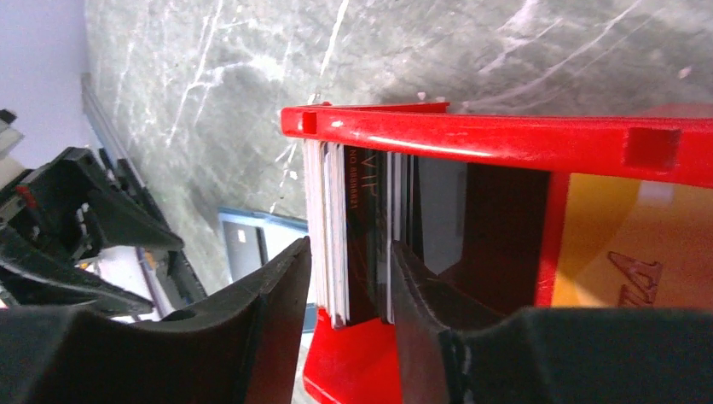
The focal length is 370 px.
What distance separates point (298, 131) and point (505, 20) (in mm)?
93

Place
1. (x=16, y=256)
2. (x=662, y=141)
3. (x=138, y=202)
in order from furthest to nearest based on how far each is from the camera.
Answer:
(x=138, y=202)
(x=16, y=256)
(x=662, y=141)

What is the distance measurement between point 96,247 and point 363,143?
1.209ft

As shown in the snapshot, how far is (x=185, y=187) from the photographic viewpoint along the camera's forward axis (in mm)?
422

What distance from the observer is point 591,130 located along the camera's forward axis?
7.0 centimetres

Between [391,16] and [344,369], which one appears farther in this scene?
[391,16]

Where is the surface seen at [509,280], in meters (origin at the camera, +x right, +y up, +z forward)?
(0.062, -0.032, 0.148)

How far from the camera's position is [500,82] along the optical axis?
15.1 cm

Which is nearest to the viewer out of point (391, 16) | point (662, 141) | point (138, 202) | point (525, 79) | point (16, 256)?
point (662, 141)

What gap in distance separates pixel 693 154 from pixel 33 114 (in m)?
0.843

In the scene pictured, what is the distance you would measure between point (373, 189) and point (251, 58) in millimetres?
179

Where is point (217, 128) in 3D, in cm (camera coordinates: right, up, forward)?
(-12.6, 6.6, 33.6)

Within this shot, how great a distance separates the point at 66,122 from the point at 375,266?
76.6 cm

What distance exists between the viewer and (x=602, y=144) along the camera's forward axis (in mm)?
69

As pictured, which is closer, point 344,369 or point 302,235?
point 344,369

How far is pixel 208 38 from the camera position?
31.1 centimetres

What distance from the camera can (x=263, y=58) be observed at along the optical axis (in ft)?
0.862

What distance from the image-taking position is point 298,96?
0.244 m

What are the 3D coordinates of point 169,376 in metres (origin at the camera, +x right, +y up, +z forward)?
(-0.025, -0.023, 0.049)

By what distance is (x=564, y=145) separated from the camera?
0.241 ft

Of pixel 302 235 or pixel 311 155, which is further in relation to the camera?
pixel 302 235

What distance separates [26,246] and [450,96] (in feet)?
0.996

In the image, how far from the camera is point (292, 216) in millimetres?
279
